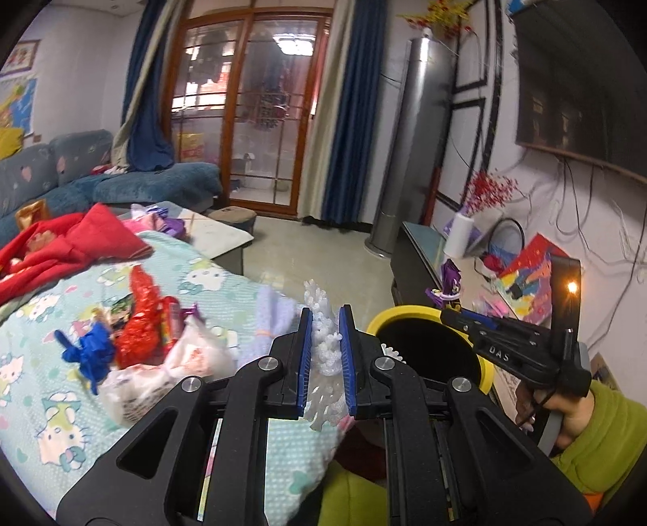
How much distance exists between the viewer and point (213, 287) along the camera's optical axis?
40.0cm

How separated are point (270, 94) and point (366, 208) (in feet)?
4.82

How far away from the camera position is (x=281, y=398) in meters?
0.07

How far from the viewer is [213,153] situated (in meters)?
2.25

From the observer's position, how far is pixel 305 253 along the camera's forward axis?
5.919 ft

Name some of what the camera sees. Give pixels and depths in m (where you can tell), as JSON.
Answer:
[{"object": "yellow-rimmed bin", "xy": [409, 312], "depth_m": 0.510}, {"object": "white foam net sleeve", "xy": [323, 343]}, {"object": "Hello Kitty blanket", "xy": [60, 405]}, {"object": "blue sofa", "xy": [154, 181], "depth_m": 1.405}, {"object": "grey standing air conditioner", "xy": [409, 142], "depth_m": 1.563}]

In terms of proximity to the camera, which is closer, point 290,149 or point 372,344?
point 372,344

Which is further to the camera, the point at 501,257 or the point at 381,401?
the point at 501,257

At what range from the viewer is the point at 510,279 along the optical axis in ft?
2.48

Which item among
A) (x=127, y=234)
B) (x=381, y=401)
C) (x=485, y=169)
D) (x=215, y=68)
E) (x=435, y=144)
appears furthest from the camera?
(x=215, y=68)

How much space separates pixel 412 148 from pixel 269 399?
72.06 inches

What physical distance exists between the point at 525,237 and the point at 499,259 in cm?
15.9

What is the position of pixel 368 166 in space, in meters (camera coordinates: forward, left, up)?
(2.051, -0.396, 0.801)

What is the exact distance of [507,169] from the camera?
3.059ft

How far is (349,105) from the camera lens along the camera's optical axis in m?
1.70

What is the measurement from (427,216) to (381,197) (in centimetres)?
41.2

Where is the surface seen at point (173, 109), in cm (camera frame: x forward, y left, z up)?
(200.0, 164.6, 162.5)

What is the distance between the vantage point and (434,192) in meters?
1.79
